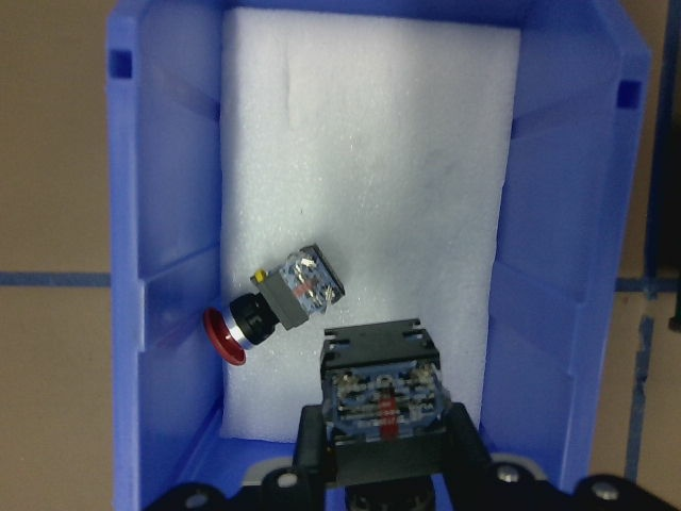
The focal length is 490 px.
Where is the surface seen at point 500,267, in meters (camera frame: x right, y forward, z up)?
(0.092, 0.289, -0.006)

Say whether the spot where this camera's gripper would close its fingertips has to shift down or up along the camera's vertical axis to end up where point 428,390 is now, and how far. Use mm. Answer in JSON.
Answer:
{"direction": "up", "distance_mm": 20}

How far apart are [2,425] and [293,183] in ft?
0.881

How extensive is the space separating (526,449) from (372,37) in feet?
0.779

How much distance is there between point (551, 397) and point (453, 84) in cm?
18.0

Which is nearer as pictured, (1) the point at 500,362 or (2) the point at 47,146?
(1) the point at 500,362

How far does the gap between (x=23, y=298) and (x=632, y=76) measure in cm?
36.8

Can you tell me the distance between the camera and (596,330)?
0.642ft

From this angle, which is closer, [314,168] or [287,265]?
[287,265]

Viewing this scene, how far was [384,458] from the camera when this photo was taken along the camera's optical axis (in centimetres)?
13.6

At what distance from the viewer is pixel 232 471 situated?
0.941 feet

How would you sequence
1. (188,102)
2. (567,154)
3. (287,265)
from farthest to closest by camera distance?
(287,265) > (188,102) > (567,154)

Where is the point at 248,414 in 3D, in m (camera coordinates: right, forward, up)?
(-0.060, 0.311, -0.099)

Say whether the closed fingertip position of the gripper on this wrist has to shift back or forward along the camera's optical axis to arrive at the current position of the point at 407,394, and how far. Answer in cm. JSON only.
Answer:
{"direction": "back", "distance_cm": 2.2}

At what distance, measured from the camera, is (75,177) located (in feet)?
1.056

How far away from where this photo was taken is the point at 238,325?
10.77 inches

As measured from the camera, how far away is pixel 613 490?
102mm

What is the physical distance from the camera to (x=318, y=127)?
292mm

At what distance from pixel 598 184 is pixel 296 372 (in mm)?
201

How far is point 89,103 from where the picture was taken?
12.43 inches

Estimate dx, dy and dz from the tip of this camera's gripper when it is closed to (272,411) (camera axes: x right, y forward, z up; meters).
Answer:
(-0.057, 0.152, -0.040)

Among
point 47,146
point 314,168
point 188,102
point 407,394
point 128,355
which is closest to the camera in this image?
point 407,394

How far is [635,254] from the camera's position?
0.330 meters

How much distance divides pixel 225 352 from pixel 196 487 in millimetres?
168

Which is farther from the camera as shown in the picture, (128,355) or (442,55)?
(442,55)

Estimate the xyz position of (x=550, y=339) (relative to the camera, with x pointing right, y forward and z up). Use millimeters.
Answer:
(92, 220, -36)

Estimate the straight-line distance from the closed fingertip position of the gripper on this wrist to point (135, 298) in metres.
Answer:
0.109
